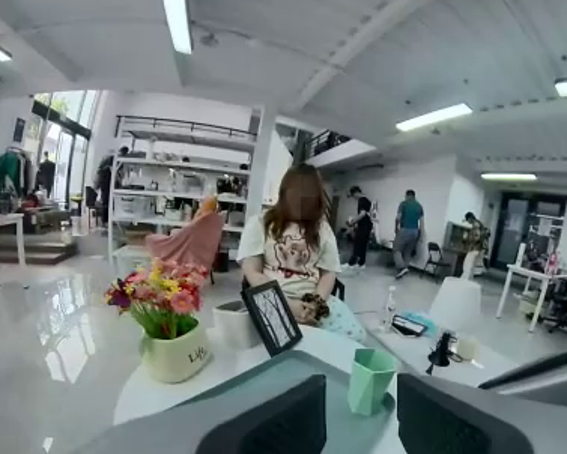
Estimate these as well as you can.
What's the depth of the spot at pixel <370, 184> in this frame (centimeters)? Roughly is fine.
About 576 cm
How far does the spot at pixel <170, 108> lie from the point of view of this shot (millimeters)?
About 4277 mm
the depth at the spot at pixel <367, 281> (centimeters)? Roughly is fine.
About 332 cm
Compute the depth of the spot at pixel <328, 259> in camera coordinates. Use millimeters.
About 1080 mm
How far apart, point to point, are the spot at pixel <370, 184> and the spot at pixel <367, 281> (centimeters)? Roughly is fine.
About 333 cm
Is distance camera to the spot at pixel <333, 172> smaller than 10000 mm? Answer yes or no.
Yes
